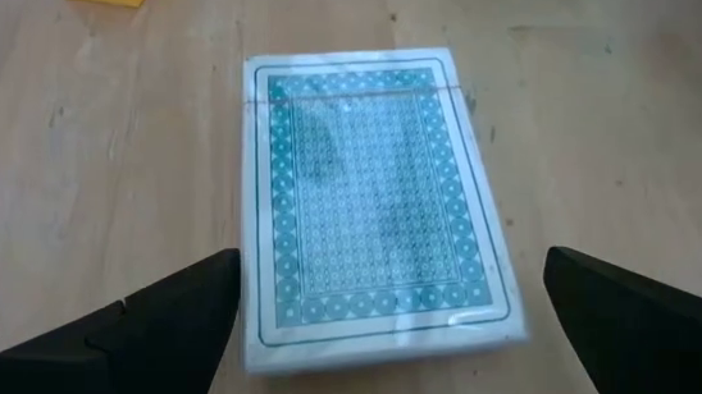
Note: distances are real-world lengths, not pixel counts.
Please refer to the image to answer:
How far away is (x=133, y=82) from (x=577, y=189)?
0.155m

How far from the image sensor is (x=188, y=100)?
143mm

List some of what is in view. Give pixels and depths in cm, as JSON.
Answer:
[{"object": "teal-backed card pack", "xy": [370, 191], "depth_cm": 10.9}]

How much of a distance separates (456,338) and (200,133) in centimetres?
10.0

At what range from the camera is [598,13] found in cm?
17.3

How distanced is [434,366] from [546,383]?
0.096 feet

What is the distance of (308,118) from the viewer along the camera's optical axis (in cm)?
11.9

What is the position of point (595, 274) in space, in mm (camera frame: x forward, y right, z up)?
(87, 52, -16)

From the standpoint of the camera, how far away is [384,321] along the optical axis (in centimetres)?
9.5

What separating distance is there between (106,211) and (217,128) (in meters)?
0.042

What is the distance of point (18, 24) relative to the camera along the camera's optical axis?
0.509 ft

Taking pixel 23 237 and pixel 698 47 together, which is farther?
pixel 698 47

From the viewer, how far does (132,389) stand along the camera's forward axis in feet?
0.210

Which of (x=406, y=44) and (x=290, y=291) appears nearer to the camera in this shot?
(x=290, y=291)

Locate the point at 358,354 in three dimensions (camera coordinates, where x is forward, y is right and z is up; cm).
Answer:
(9.3, 0.2, -3.5)

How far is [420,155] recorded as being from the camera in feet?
0.377

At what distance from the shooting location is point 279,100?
0.121 m
